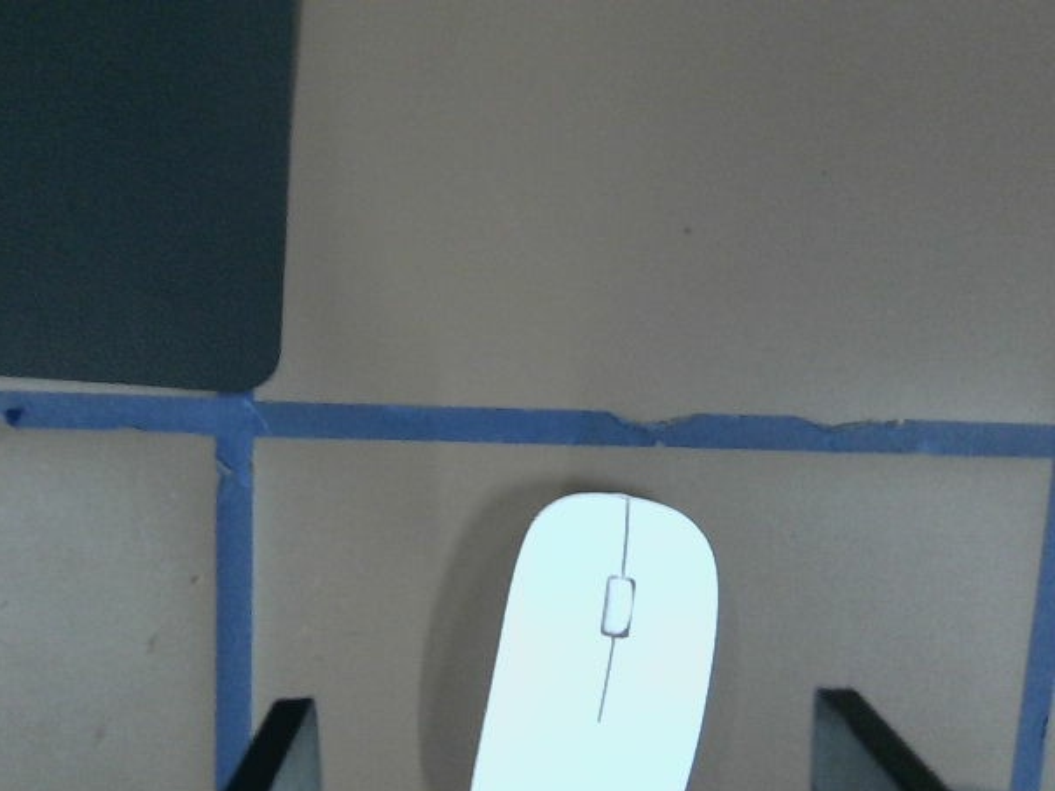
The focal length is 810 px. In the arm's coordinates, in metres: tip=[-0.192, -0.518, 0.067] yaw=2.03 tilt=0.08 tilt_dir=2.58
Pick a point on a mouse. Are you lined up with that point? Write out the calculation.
Mouse: at (603, 671)
Where the gripper would land: (533, 628)
Gap right in the image ≈ 0.018 m
Gap up in the image ≈ -0.011 m
Image right, in the arm's axes = (cos(yaw), sin(yaw)) = (cos(2.03), sin(2.03)) = (-0.443, 0.896)
Image up, in the arm's axes = (-sin(yaw), cos(yaw)) = (-0.896, -0.443)
Move = gap right × image right + gap up × image up = 0.018 × (-0.443, 0.896) + (-0.011) × (-0.896, -0.443) = (0.002, 0.021) m
Goal = tip + move = (-0.192, -0.518) + (0.002, 0.021) = (-0.190, -0.497) m
Length of the move = √(0.002² + 0.021²) = 0.021 m
Lined up (within 0.02 m)? 0.021 ≥ 0.02, so no
